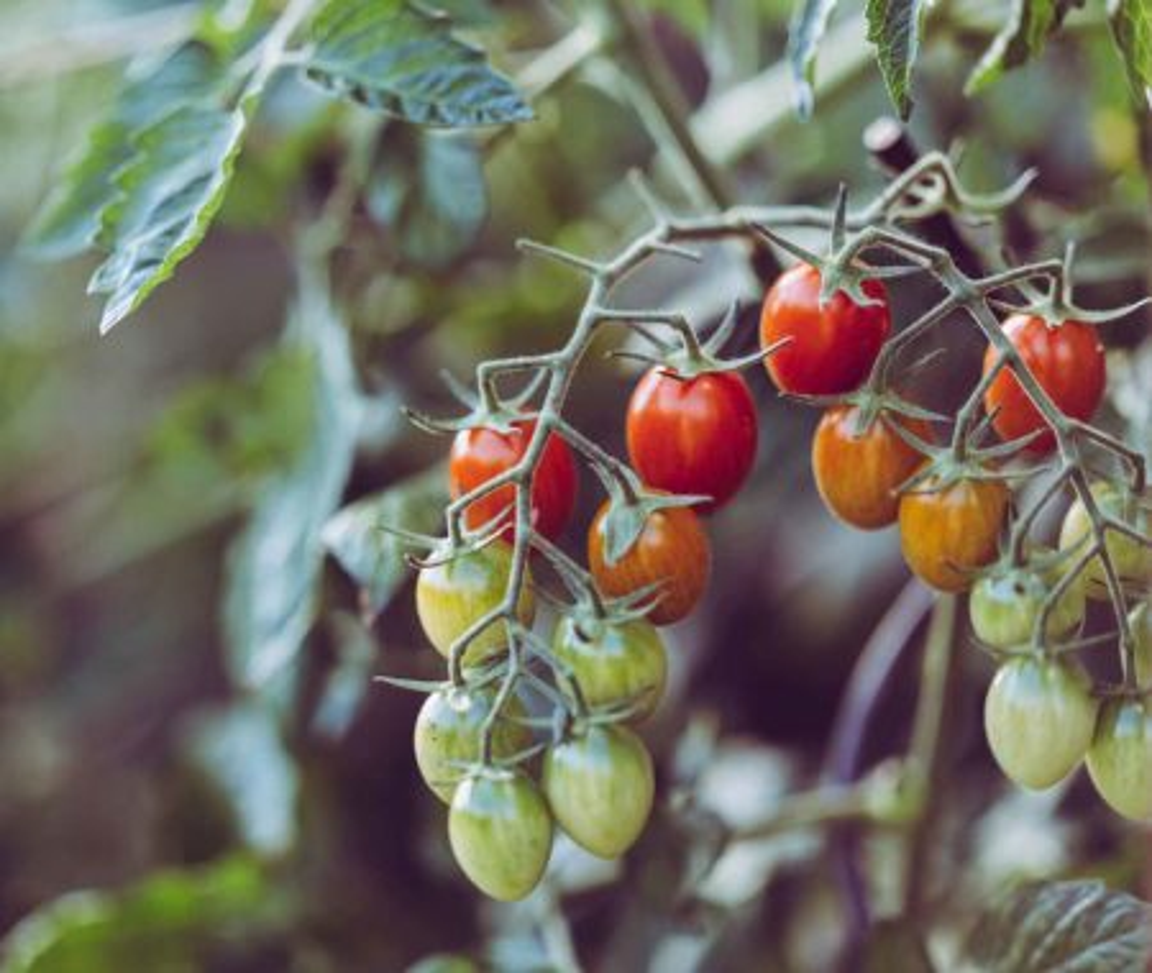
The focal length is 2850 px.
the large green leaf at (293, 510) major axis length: 113 millimeters.
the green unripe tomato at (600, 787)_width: 23 millimeters.
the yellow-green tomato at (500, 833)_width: 22 millimeters.
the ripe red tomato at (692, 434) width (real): 30 millimeters.
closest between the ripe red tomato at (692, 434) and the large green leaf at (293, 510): The ripe red tomato.
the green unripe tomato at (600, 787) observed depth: 593 millimeters.
